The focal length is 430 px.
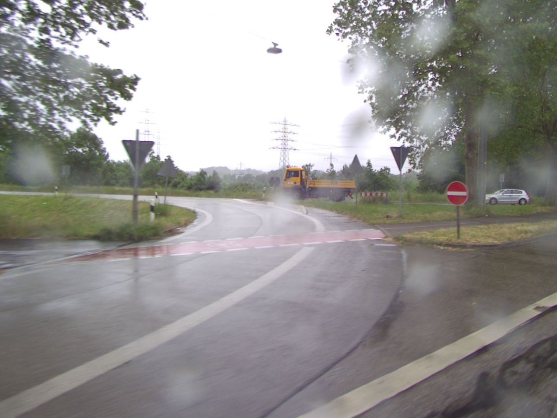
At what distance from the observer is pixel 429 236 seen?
11.0 metres

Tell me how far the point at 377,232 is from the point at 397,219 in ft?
15.2

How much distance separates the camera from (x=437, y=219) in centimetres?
1798

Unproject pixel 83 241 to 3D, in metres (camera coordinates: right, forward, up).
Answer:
(-5.65, 12.60, -0.90)

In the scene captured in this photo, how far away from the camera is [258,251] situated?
10.00 m

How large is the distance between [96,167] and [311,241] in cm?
5158

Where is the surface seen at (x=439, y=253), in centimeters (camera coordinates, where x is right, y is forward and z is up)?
(351, 933, -92)

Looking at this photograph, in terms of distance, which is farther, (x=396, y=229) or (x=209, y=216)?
(x=209, y=216)

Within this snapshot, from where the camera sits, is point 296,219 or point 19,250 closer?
point 19,250

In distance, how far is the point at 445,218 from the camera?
721 inches

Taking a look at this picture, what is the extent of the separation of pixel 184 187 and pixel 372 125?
33.7 meters

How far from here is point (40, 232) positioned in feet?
43.1

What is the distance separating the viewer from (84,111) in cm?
1448

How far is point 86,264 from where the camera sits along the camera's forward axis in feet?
29.8

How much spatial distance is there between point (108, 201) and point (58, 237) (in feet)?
77.2

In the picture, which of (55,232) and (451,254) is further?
(55,232)

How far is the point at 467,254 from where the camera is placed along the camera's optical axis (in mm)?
9115

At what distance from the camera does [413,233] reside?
1239 centimetres

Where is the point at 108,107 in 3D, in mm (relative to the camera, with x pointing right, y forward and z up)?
(-5611, 14047, 3225)

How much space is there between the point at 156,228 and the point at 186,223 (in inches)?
123

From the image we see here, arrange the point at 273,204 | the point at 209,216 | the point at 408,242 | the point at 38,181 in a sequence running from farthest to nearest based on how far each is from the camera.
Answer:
1. the point at 38,181
2. the point at 273,204
3. the point at 209,216
4. the point at 408,242

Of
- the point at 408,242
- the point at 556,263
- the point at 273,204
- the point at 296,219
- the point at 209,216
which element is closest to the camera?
the point at 556,263

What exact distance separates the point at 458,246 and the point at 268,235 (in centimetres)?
537
